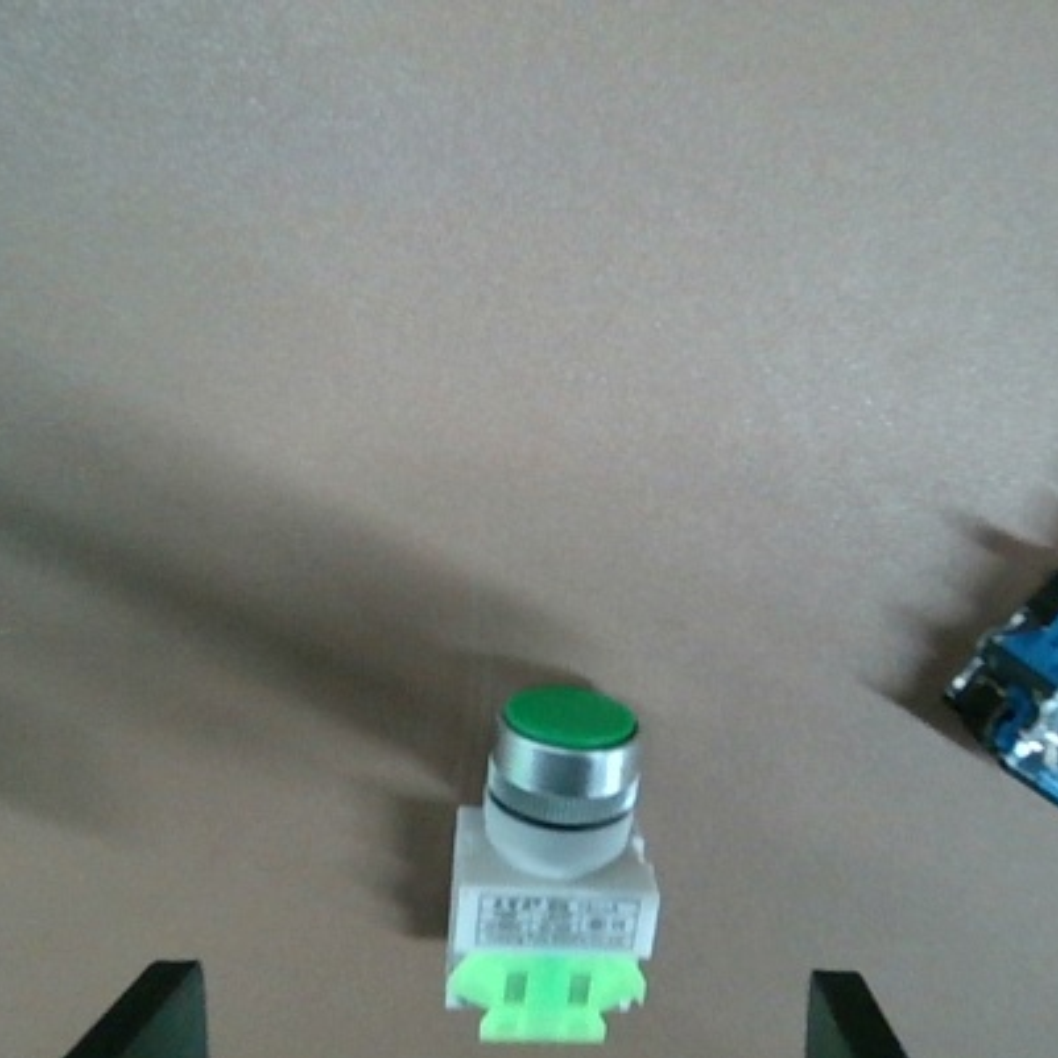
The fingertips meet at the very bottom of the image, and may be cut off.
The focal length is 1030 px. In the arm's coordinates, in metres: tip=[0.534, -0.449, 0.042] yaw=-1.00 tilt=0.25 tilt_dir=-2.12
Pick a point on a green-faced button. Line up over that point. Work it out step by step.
Green-faced button: at (552, 858)
Going straight down, the gripper lands at: (502, 957)
Offset right in the picture ≈ 0.010 m
Offset up in the picture ≈ 0.019 m
Picture right, in the arm's axes = (cos(yaw), sin(yaw)) = (cos(-1.00), sin(-1.00)) = (0.540, -0.841)
Picture up, in the arm's axes = (-sin(yaw), cos(yaw)) = (0.841, 0.540)
Move = offset right * picture right + offset up * picture up = 0.010 * (0.540, -0.841) + 0.019 * (0.841, 0.540) = (0.021, 0.002) m
New position = tip + move = (0.534, -0.449) + (0.021, 0.002) = (0.555, -0.447) m
Length of the move = sqrt(0.021^2 + 0.002^2) = 0.021 m
Lined up to begin with (within 0.02 m)? 0.021 >= 0.02, so no
